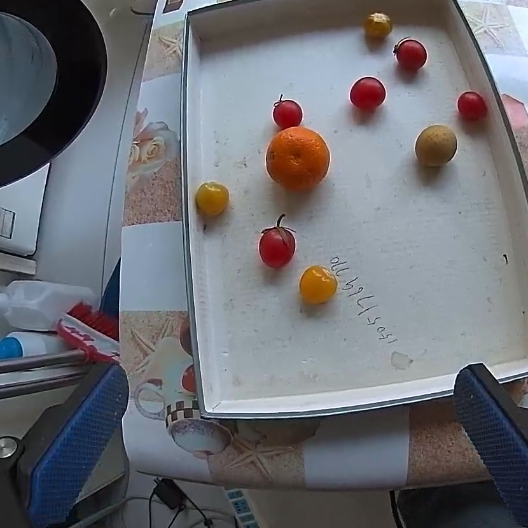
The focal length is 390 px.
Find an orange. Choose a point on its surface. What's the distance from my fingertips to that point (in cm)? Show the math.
Where the fingertips would meet: pixel (288, 353), depth ≈ 13.1 cm
Orange: pixel (297, 157), depth ≈ 22.2 cm
Forward = object depth - fingertip depth = 22.2 - 13.1 = 9.1 cm
Right of the fingertips ≈ 0.5 cm
Down from the fingertips ≈ -8.9 cm
Total distance = √(forward² + right² + down²) = √(9.1² + 0.5² + (-8.9)²) = 12.7 cm
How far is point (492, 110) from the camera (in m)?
0.224
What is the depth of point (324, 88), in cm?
26.3
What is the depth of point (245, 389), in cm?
23.5
